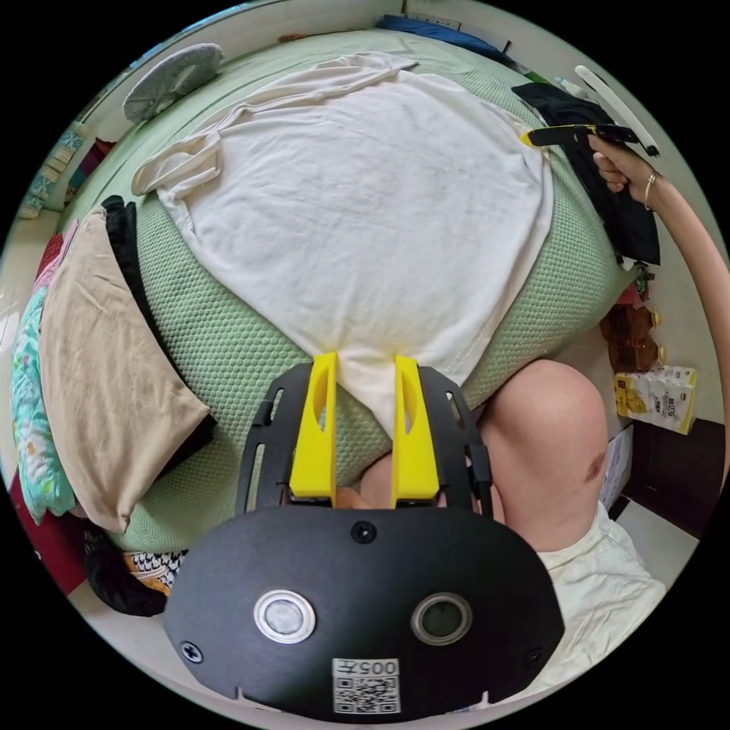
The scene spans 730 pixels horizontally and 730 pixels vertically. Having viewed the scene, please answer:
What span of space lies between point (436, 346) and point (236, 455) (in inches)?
8.30

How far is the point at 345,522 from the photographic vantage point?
4.8cm

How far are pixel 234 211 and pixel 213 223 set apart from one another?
2.5 centimetres

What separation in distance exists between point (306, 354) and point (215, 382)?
92mm

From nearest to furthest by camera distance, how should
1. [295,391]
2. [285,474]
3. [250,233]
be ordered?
[285,474], [295,391], [250,233]

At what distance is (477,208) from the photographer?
0.489ft

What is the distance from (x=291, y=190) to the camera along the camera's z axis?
0.144 m

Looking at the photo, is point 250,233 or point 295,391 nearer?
point 295,391

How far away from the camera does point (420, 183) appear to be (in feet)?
0.483

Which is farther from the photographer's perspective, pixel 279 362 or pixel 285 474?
pixel 279 362

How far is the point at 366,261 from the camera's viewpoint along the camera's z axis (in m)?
0.152

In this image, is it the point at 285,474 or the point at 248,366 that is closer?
the point at 285,474

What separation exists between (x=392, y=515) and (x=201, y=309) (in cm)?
21.1

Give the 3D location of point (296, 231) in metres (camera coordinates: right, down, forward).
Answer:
(-0.061, -0.114, 0.149)

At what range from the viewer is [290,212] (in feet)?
0.482

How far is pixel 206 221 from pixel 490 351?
29.4 centimetres

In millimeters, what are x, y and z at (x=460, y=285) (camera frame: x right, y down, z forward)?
(73, -67, 155)

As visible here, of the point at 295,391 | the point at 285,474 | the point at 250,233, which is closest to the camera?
the point at 285,474

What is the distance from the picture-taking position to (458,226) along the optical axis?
5.95 inches

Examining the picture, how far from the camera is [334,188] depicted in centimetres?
14.6

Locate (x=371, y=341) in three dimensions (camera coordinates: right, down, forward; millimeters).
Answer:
(1, -22, 164)

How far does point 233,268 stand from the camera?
15.0cm

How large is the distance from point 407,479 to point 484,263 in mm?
176
